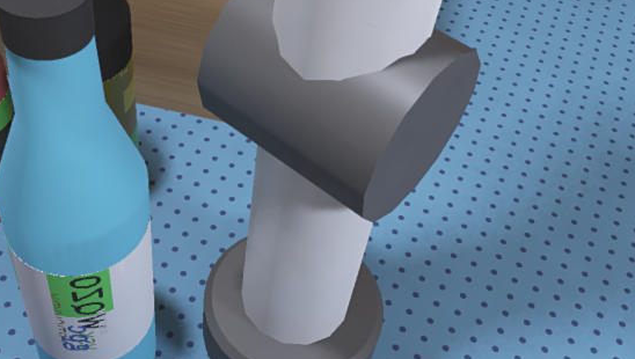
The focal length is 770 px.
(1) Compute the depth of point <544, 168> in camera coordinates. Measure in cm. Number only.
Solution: 53.5
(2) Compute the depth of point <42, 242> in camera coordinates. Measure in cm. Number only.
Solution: 28.3
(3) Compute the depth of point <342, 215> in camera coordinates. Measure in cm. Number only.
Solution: 30.9
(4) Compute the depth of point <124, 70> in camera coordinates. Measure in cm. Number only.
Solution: 38.1
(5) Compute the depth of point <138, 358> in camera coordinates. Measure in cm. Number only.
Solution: 37.7
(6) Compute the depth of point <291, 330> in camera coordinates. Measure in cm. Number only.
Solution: 37.5
